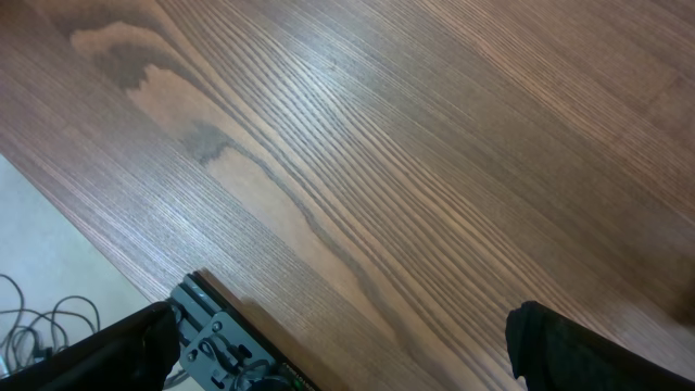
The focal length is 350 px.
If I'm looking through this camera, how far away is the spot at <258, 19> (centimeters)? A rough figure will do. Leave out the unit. 37
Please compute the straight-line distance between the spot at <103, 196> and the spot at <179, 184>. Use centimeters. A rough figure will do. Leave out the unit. 9
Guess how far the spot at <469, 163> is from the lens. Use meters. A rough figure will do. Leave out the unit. 0.34
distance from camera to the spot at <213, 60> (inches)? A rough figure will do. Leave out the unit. 15
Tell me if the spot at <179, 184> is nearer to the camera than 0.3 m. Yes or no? no
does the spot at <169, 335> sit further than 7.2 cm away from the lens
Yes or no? yes
